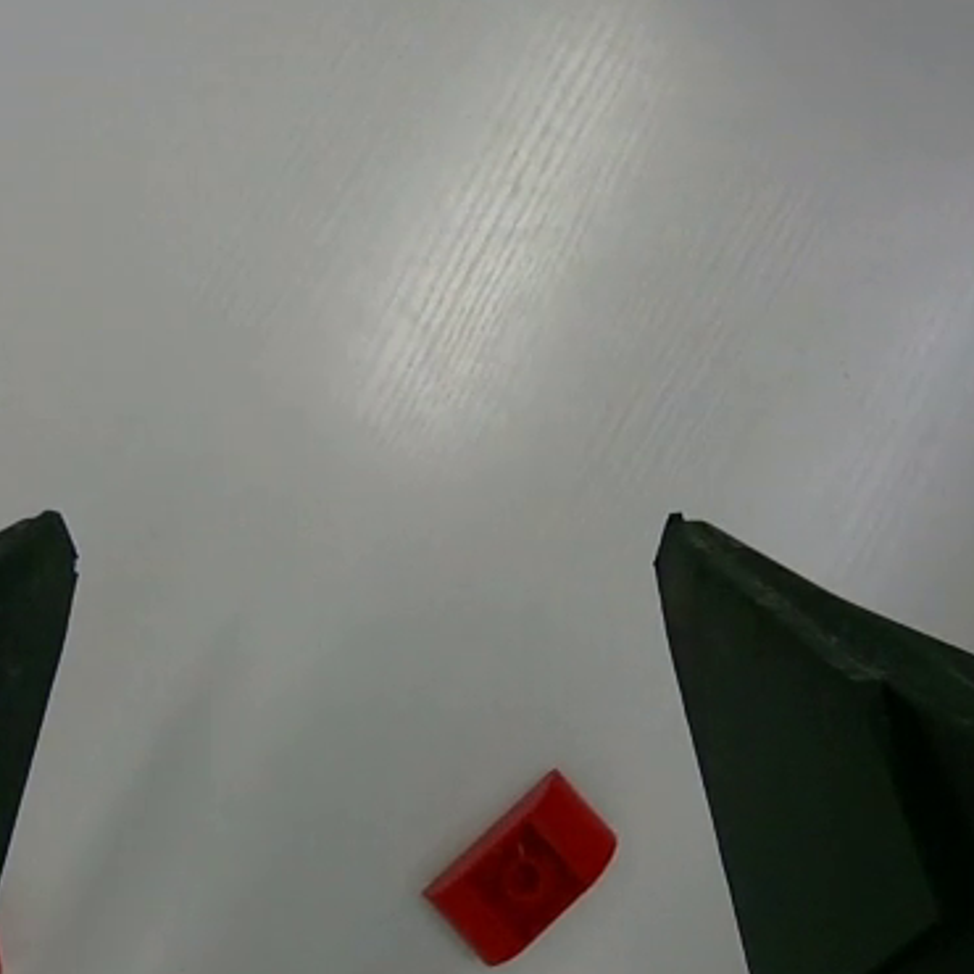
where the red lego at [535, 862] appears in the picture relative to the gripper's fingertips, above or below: below
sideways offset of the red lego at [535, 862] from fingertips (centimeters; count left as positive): -4.9
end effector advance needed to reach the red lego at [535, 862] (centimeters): 2.3
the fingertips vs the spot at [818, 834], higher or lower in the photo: higher
